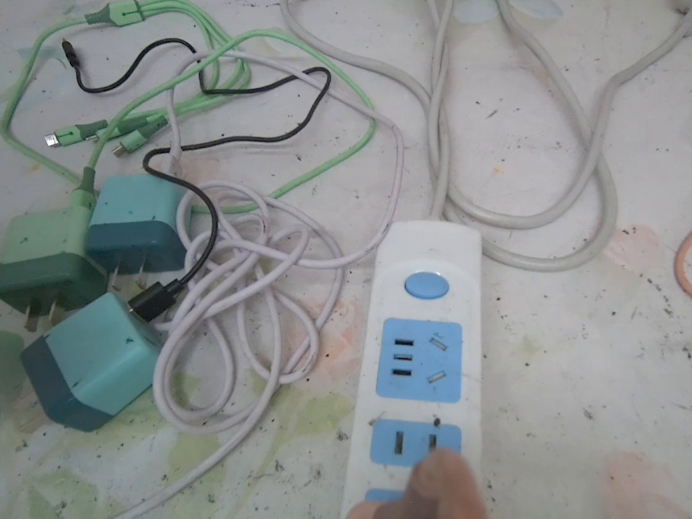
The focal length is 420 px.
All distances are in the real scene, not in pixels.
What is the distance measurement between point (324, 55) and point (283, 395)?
10.16 inches

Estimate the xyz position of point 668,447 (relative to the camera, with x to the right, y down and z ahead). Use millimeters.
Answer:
(142, 77, 158)

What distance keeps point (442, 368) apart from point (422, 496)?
0.091 metres

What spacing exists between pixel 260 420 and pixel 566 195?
20.7cm

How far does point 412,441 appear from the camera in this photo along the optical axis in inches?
5.85

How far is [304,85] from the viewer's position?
33.0 cm

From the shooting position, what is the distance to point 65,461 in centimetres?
19.5

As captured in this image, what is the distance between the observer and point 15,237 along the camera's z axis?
0.239m

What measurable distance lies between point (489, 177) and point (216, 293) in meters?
0.172

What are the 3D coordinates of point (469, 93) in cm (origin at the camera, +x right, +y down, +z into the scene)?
(9.0, -10.9, 30.5)

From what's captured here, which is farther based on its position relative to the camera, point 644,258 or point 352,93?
point 352,93

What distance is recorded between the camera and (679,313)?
7.53 inches

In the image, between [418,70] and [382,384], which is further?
[418,70]

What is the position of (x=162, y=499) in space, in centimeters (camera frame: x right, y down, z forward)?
(-7.5, 9.4, 17.4)

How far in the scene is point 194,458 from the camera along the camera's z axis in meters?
0.187

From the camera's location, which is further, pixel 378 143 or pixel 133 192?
pixel 378 143

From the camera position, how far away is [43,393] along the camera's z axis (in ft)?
0.608

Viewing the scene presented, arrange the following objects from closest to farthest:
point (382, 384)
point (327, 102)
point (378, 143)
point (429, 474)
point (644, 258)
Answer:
1. point (429, 474)
2. point (382, 384)
3. point (644, 258)
4. point (378, 143)
5. point (327, 102)

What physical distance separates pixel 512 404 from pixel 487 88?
0.719 feet

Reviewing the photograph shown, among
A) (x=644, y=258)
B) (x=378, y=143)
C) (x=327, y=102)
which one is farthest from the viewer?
(x=327, y=102)

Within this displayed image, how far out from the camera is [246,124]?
0.312 m

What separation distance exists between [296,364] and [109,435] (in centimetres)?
8.8

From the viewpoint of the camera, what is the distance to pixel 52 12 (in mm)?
424
